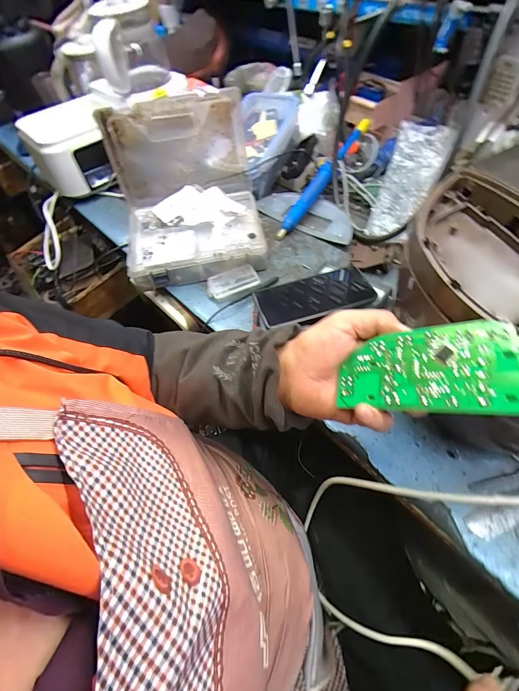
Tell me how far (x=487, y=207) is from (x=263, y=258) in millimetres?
343

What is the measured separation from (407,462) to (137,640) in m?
0.325

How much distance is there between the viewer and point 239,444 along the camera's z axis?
584 millimetres

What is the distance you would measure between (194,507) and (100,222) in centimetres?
67.0

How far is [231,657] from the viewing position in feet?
0.721

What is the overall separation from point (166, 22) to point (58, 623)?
4.381 feet

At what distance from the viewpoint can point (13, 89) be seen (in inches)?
35.99

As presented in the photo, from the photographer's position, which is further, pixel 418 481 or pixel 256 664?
pixel 418 481

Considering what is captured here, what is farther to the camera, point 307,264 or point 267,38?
point 267,38

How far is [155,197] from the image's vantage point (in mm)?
636

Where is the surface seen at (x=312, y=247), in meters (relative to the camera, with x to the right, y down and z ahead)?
(0.101, -0.187, 0.631)

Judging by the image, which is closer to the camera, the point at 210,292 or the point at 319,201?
the point at 210,292

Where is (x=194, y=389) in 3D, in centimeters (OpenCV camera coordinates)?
(-7.0, 4.7, 35.2)

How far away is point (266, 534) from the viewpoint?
14.11 inches

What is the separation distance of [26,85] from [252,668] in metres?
1.274

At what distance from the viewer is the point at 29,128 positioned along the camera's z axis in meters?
0.686

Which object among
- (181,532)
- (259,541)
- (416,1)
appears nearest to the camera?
(181,532)

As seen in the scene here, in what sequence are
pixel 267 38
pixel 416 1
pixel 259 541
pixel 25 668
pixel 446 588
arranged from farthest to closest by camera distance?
pixel 267 38 → pixel 446 588 → pixel 416 1 → pixel 259 541 → pixel 25 668

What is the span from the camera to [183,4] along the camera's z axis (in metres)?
0.817

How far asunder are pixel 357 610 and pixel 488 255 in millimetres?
514

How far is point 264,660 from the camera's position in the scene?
25.4cm

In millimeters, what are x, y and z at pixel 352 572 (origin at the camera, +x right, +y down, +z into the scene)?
(142, 348, 506)

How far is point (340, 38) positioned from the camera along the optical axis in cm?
63.8
